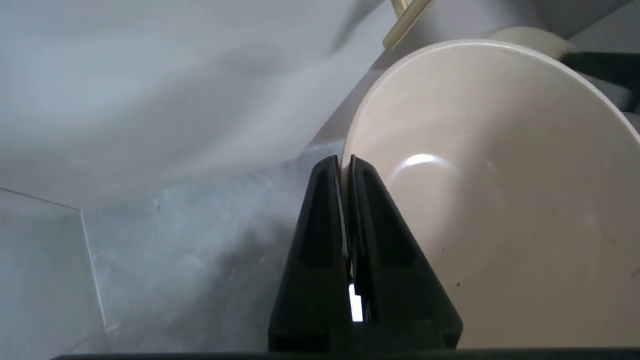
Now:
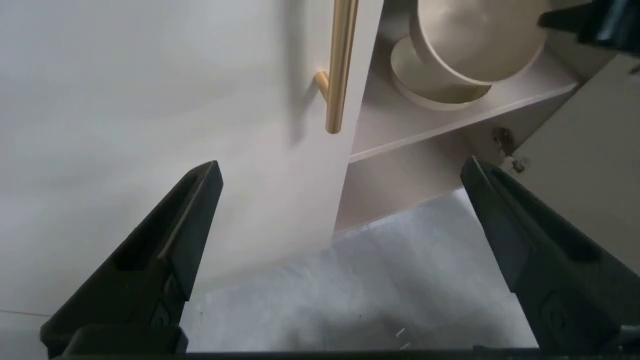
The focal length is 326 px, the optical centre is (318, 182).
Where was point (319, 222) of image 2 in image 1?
[303, 133]
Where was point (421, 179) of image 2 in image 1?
hidden
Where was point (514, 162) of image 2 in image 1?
hidden
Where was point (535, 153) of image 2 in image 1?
hidden
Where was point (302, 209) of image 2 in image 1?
[299, 118]
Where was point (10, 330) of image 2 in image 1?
out of view
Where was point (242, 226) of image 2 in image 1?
[242, 126]
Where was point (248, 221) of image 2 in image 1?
[251, 122]
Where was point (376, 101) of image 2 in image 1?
hidden
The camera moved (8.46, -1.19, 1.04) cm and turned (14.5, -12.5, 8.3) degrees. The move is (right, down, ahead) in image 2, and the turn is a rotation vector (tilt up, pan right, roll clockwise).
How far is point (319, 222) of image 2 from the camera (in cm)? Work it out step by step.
Match in image 1: (303, 133)
Lens distortion: small
Corrected for the turn = (303, 133) rotated by (-14.5, 12.5, -8.3) degrees = (374, 213)
Disparity in x = 374 - 319 = 55 px
Pixels from centre = 374 - 318 = 56 px
Depth = (focal length * move right - pixels from centre * move ahead) / disparity = (326 * 8.46 - 56 * 1.04) / 55 = (2757.96 - 58.24) / 55 = 2699.72 / 55 = 49.1 cm
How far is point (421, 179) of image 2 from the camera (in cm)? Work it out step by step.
Match in image 1: hidden, so can't triangulate
Depth ~ 70.0 cm
